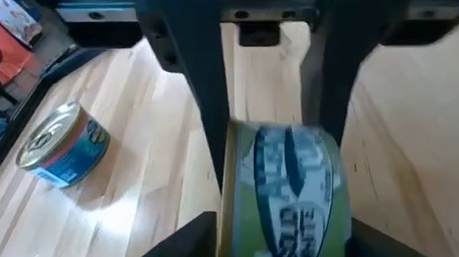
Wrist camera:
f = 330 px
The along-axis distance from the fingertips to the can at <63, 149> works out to 19.3 cm.
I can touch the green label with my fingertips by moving 0.1 cm right, 1.7 cm up and 2.3 cm back.
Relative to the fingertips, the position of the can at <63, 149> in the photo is higher.
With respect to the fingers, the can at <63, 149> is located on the left.
